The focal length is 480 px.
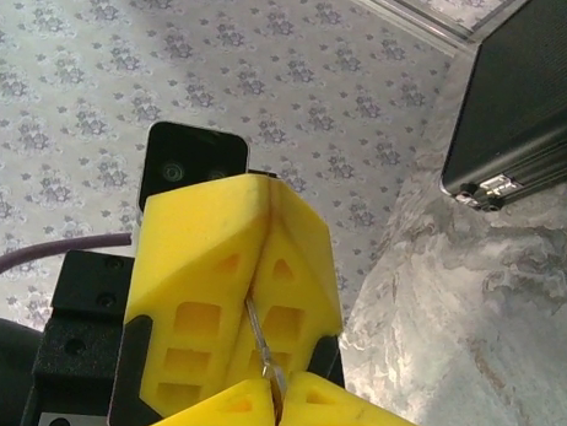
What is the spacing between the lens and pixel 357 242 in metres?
0.801

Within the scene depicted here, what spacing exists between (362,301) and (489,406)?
34.4cm

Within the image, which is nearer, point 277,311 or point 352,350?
point 277,311

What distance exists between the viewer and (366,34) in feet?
2.755

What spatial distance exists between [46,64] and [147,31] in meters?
0.166

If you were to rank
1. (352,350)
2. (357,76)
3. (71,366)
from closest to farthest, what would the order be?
(71,366), (352,350), (357,76)

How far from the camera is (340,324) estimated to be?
113 millimetres

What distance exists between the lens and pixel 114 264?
0.166 metres

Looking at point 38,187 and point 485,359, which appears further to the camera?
point 38,187

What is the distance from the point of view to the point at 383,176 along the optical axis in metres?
0.819

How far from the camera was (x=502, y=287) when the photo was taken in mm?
428

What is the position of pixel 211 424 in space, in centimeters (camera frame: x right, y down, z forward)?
(-1.1, 3.2, 7.1)

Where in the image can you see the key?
(276, 378)

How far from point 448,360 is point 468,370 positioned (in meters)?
0.033

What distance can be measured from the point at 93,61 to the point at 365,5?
46.9 cm

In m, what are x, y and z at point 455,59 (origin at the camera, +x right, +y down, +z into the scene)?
(0.287, -0.256, 0.808)

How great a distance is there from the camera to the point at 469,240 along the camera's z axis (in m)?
0.515

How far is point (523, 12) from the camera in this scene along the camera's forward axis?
0.485 m
